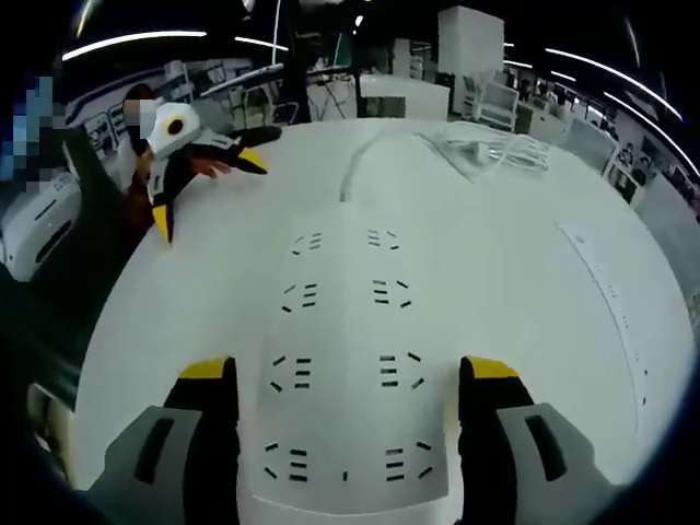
[request] How far does the spot at pixel <205, 237> lie from the point of view of this shot in meters?
[reply] Approximately 0.228 m
[request] How far does the spot at pixel <497, 342> lie from the point of view of this shot in meters?
[reply] Approximately 0.126 m
[request] How far does the spot at pixel <529, 359> lie from the point of view of this shot in meters?
[reply] Approximately 0.112 m
[request] How far does the spot at pixel <412, 431> lie from the point of view of this shot in meters?
[reply] Approximately 0.077 m
[request] How far does the spot at pixel <185, 133> lie from the point of view of this shot in meters?
[reply] Approximately 0.242 m
